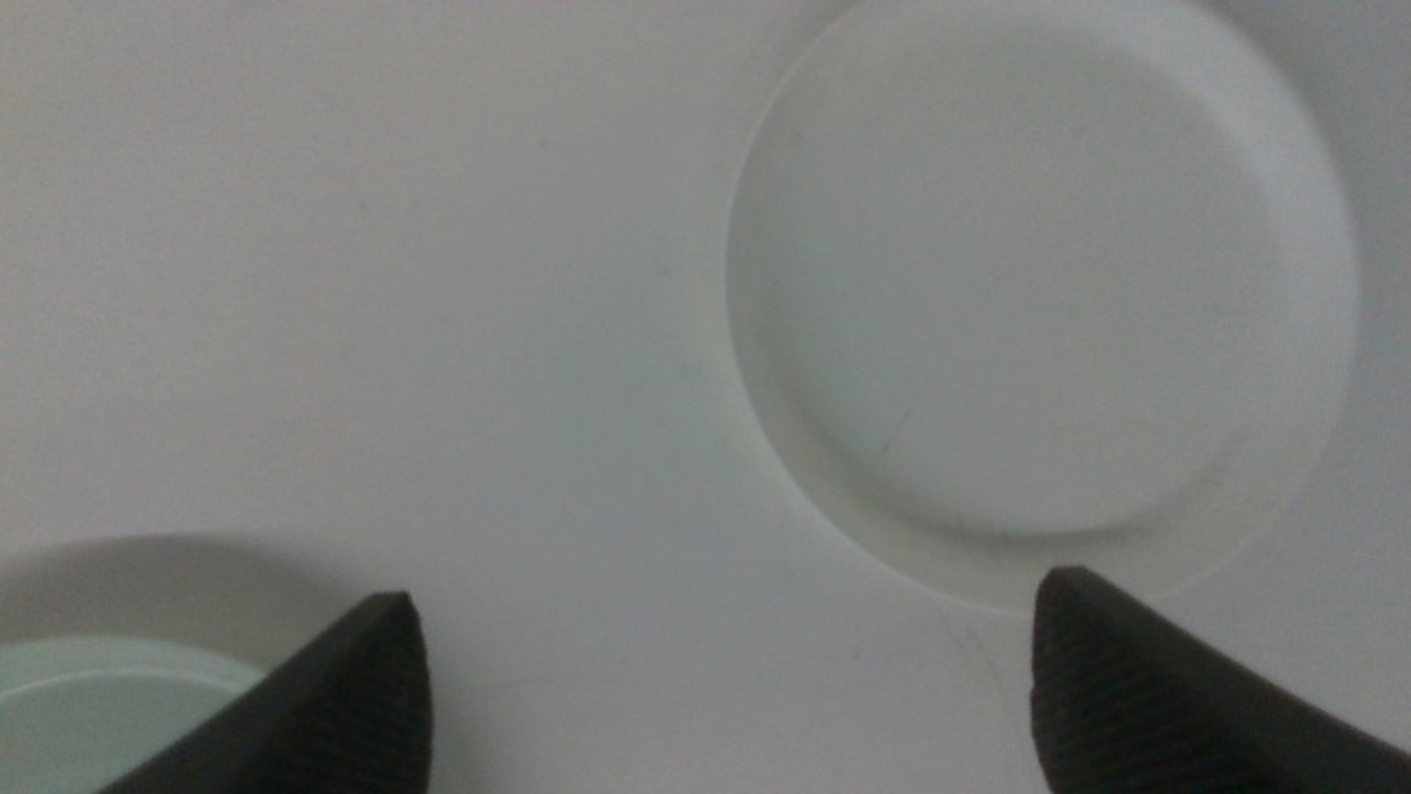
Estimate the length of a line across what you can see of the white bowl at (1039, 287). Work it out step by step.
Actual size ≈ 19.1 cm
Edges: (726, 306), (1356, 306)
Apparent size = 1356 − 726 = 630 px
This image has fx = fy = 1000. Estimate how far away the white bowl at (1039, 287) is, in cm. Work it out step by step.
Depth = focal length × actual size ÷ apparent size = 1000 × 19.1 ÷ 630 = 30.3 cm
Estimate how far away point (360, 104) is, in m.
0.276
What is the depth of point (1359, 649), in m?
0.297
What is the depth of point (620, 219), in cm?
28.2
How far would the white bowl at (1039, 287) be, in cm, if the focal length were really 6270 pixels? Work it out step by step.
Depth = focal length × actual size ÷ apparent size = 6270 × 19.1 ÷ 630 = 190.1 cm
